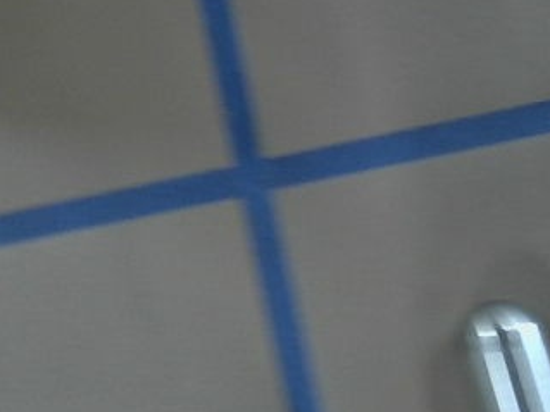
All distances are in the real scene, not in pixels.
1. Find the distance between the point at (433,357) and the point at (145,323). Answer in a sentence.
Measured point to point, the point at (433,357) and the point at (145,323) are 96 millimetres apart.
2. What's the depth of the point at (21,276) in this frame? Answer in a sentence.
The distance between the lens and the point at (21,276) is 282 millimetres.
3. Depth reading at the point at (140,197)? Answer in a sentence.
In camera coordinates, the point at (140,197) has a depth of 277 millimetres.
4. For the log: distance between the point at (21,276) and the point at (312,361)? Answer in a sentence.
Taking depth into account, the point at (21,276) and the point at (312,361) are 103 millimetres apart.
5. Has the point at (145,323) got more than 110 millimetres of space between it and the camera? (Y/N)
Y.
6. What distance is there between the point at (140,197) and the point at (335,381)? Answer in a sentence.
A string stretched from the point at (140,197) to the point at (335,381) would measure 90 millimetres.
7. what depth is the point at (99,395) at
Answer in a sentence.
In camera coordinates, the point at (99,395) has a depth of 274 millimetres.
